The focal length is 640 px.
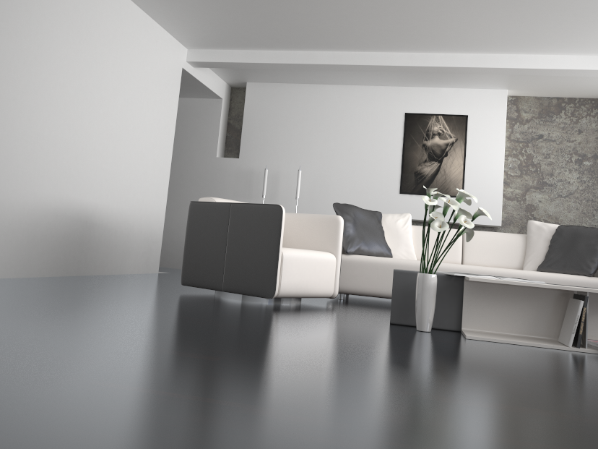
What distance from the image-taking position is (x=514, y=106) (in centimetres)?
778

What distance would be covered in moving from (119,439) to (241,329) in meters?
1.71

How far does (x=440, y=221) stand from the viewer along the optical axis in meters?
3.36

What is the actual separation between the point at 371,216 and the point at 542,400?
3.81 meters

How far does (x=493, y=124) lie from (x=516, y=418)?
635 cm

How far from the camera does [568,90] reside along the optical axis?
734cm

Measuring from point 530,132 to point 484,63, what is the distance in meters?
1.77

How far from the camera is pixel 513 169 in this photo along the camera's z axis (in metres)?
7.74

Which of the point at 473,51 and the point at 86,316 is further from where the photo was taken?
the point at 473,51

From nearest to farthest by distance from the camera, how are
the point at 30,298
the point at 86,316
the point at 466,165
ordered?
the point at 86,316 < the point at 30,298 < the point at 466,165

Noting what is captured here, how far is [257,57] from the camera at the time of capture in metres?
6.81

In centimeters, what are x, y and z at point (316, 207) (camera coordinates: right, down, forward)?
(22, -21, 793)

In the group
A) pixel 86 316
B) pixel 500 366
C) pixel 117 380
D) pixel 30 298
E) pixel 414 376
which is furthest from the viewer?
pixel 30 298

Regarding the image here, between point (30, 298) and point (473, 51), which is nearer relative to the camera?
point (30, 298)

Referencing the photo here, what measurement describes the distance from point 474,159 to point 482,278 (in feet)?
13.9

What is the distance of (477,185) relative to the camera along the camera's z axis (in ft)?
24.8

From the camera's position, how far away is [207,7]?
223 inches

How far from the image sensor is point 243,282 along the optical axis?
4.28 metres

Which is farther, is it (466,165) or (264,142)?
(264,142)

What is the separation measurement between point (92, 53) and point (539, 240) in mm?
4130

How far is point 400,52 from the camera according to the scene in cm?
649

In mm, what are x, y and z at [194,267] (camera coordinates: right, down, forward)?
(-745, 301, 4567)

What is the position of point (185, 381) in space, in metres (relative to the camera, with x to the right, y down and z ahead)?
(-0.30, 0.41, 1.73)
